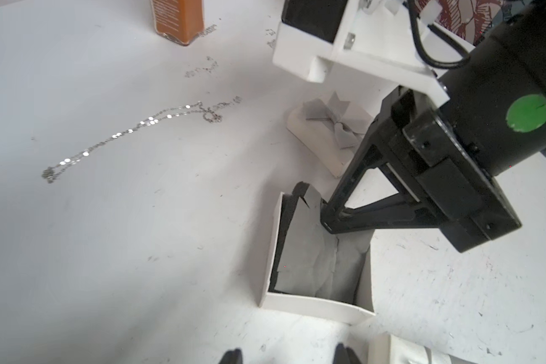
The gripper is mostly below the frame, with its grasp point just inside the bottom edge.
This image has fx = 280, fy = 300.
the box at <310, 306> left-right offset from the fingertips (millimetres; count right as positive) ... 15
the box at <310, 306> distance along gripper axis (millimetres) ... 76
